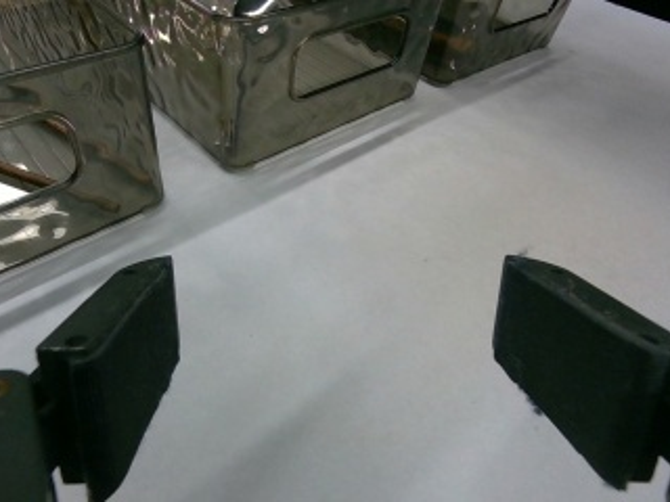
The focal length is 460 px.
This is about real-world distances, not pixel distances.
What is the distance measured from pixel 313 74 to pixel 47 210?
198 millimetres

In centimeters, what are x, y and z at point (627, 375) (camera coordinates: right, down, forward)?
(4.3, 1.8, 7.0)

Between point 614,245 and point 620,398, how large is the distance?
7.42 inches

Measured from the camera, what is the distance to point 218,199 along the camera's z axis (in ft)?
0.707

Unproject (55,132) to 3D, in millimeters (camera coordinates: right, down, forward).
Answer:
(-148, -63, 229)

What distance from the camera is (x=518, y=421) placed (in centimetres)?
16.2

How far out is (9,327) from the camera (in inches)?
6.09

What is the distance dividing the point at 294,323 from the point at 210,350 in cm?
3.3

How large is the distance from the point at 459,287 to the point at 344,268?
5.0 cm

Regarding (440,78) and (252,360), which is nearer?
(252,360)

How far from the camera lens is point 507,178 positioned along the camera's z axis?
10.19 inches

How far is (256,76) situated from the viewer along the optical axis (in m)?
0.195

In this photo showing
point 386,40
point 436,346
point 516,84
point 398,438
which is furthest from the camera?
point 516,84

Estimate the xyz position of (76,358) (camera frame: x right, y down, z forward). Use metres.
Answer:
(-0.036, 0.015, 0.060)

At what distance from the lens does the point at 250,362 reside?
161 mm

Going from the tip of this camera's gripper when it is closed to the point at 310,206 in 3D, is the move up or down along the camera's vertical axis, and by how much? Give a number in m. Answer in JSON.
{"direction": "up", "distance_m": 0.030}

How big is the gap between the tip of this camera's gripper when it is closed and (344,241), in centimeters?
9.6

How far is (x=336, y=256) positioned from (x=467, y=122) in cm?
15.0

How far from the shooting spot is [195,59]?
0.655 feet

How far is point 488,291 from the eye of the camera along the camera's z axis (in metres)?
0.201

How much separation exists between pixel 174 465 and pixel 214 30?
0.526 ft

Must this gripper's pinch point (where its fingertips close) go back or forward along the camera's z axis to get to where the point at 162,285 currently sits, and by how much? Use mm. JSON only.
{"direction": "back", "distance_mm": 28}

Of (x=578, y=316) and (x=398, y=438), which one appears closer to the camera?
(x=578, y=316)

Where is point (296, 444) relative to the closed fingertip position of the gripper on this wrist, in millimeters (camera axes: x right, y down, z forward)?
(-14, 54, 31)

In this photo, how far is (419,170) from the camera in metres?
0.254

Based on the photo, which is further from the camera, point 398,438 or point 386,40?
point 386,40

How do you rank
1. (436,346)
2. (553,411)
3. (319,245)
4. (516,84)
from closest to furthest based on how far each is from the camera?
1. (553,411)
2. (436,346)
3. (319,245)
4. (516,84)
